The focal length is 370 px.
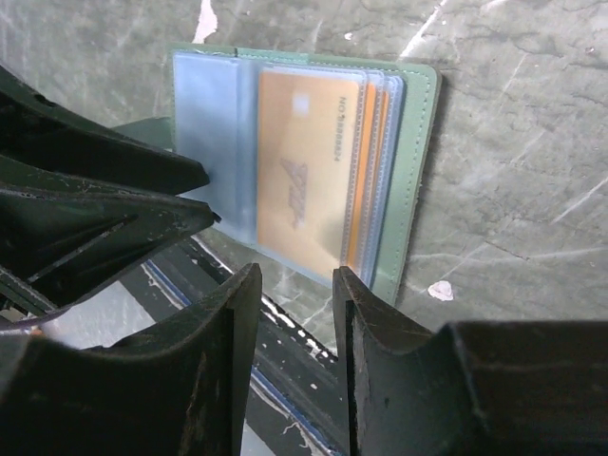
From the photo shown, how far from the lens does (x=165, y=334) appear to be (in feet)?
0.257

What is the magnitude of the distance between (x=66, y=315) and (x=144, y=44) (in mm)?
445

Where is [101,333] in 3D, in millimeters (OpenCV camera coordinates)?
(-253, 131, 445)

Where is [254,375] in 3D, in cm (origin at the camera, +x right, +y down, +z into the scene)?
(-3.9, 10.2, 25.2)

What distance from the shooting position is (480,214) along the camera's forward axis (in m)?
0.134

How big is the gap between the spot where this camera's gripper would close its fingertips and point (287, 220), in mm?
36

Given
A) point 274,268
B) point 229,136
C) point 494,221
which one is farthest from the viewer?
point 274,268

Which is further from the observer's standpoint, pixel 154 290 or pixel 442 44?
pixel 154 290

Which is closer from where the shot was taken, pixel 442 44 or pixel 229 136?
pixel 442 44

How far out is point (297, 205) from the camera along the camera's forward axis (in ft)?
0.562

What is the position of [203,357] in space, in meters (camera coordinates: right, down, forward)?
(-0.022, 0.027, 0.076)

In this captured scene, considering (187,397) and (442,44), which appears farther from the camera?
(442,44)

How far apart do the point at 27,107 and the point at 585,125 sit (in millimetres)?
211

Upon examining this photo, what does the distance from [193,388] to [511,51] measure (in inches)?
5.00

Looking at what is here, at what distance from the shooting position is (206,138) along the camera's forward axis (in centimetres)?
20.2

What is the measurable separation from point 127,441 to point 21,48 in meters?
0.455

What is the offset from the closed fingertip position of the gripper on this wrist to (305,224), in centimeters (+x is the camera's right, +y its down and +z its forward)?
(0.0, -1.7, 2.2)

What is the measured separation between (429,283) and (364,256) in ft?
0.095

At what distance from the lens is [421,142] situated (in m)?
0.134

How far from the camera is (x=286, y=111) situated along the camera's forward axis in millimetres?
161

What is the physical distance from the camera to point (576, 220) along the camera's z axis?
11.6 cm

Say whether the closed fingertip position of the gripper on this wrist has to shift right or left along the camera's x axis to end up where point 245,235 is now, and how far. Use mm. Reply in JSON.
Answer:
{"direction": "left", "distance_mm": 33}

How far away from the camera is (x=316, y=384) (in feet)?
0.713

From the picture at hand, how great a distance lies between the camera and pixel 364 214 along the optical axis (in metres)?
0.152

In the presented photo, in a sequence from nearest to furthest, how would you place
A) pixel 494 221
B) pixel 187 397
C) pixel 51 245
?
pixel 187 397 < pixel 494 221 < pixel 51 245

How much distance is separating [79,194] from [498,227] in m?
0.158

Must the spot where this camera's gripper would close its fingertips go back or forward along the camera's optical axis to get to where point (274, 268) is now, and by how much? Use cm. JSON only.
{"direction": "forward", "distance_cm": 6.4}
